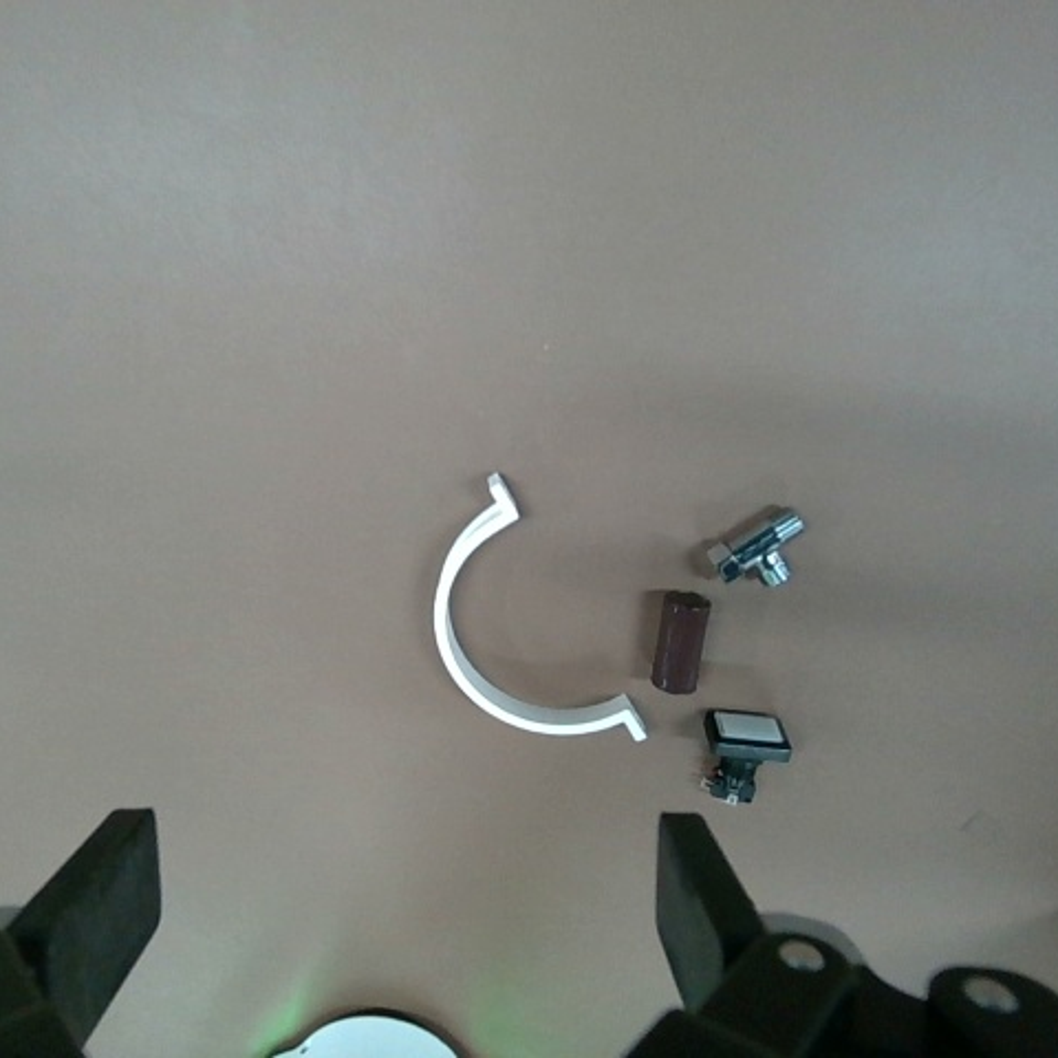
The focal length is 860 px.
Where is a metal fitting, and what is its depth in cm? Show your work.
Pixel: (754, 549)
Endpoints: (749, 528), (779, 585)
Span in pixels = √((779 − 749)² + (585 − 528)²) = 64 px
Physical span ≈ 4.1 cm
Distance = focal length × physical span / span in pixels = 860 × 4.1 / 64 = 55.1 cm
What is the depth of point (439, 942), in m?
0.648
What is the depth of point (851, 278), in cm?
49.1
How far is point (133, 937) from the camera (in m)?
0.140
